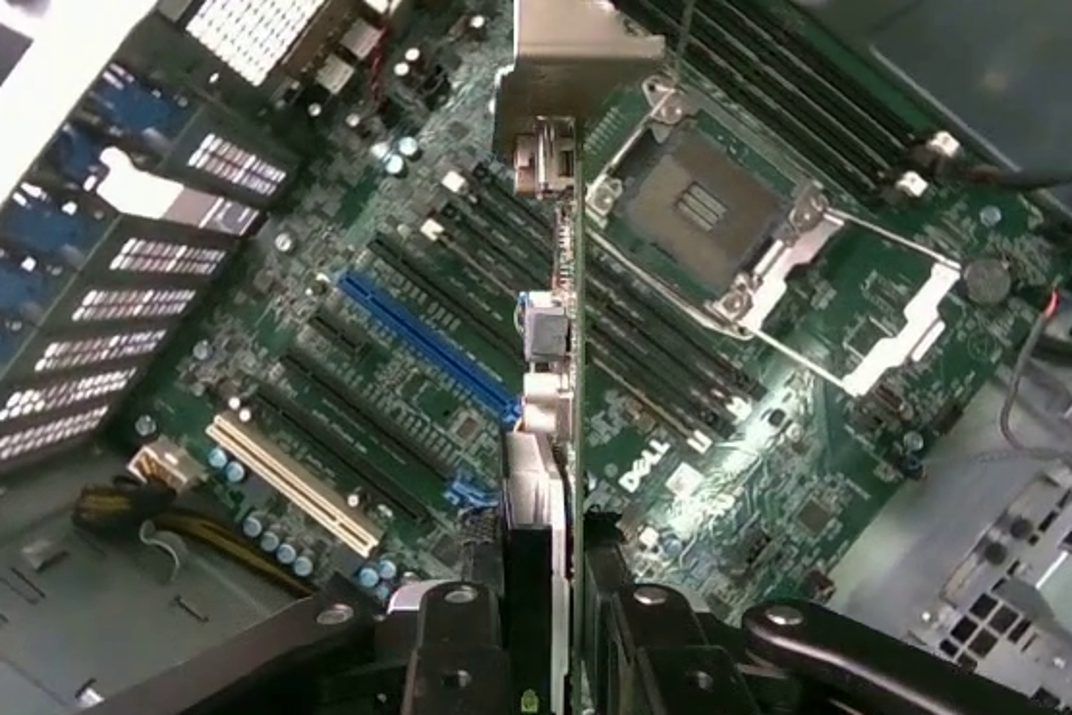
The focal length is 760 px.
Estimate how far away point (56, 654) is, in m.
0.22
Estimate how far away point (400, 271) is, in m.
0.32
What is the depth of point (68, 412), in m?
0.28
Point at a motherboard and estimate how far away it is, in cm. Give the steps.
Pixel: (340, 383)
Edge pixels: (376, 597), (808, 22)
Size in the image = √((808 - 376)² + (597 - 22)²) = 719 px
Real size ≈ 30.4 cm
Depth = focal length × real size / size in the image = 760 × 30.4 / 719 = 32.1 cm
